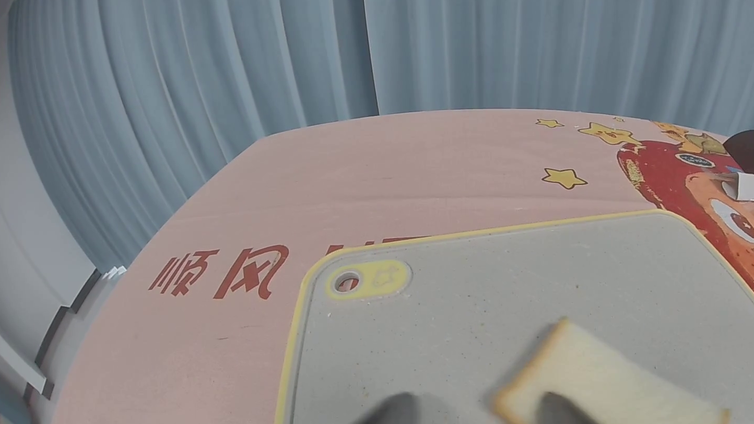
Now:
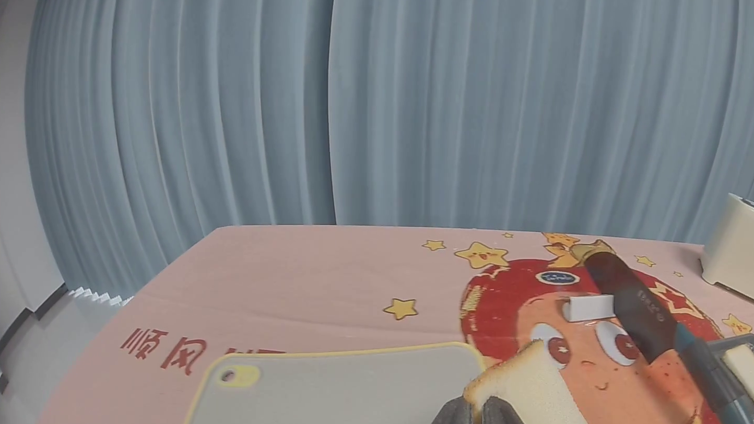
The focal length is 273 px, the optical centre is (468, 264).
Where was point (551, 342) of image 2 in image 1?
[733, 217]
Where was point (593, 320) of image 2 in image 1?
[752, 202]
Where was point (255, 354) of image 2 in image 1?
[383, 245]
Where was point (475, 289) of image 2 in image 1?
[629, 162]
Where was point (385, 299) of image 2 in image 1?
[537, 169]
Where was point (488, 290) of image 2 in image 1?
[642, 164]
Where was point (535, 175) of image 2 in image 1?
[602, 73]
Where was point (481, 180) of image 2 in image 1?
[543, 79]
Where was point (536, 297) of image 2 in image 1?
[691, 174]
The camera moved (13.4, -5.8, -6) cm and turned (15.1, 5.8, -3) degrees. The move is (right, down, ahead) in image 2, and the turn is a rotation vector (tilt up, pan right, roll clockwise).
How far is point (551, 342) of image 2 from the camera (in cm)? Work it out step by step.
Same point in image 1: (733, 217)
Lens distortion: too large to triangulate
Depth by eye ≈ 26.9 cm
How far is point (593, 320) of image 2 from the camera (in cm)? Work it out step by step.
Same point in image 1: (752, 202)
Lens distortion: too large to triangulate
Depth by eye ≈ 30.1 cm
